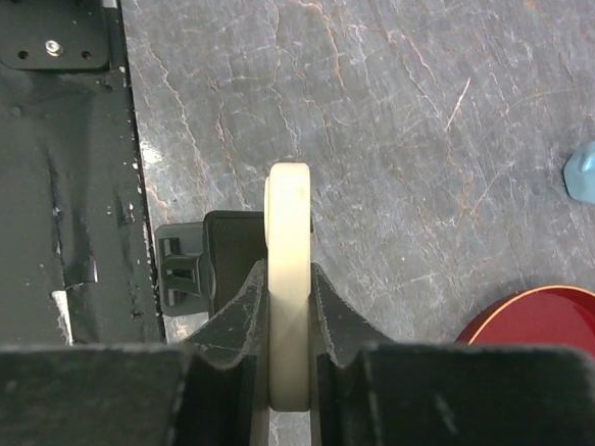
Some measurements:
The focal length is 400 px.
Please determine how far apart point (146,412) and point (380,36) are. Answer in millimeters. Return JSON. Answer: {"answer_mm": 412}
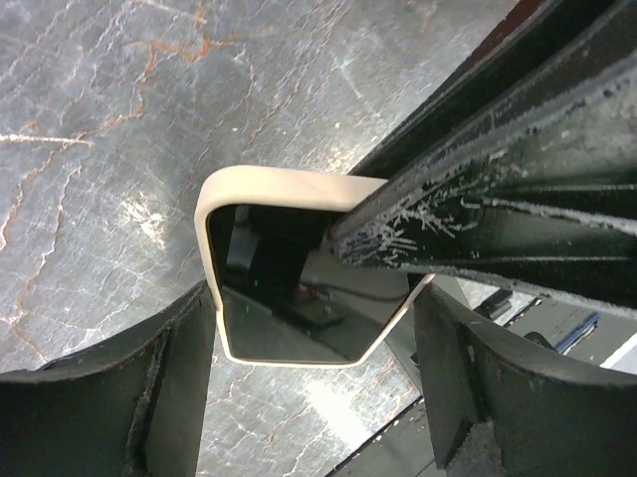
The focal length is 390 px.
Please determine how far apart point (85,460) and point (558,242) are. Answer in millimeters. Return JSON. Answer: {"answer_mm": 104}
